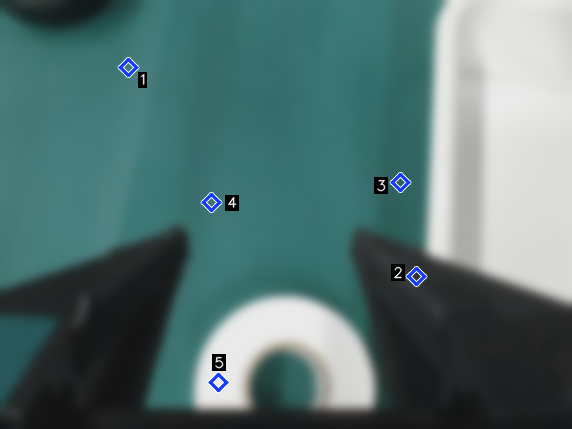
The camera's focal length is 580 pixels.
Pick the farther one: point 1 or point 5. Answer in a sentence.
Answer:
Point 1, it's more distant.
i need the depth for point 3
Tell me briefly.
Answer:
Estimated at 29.1 cm.
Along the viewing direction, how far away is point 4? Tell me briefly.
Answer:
About 27.8 cm.
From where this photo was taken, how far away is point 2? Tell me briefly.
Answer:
10.9 cm or so.
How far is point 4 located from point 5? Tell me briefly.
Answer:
About 8.5 cm, straight-line.
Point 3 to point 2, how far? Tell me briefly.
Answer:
approx 18.7 cm
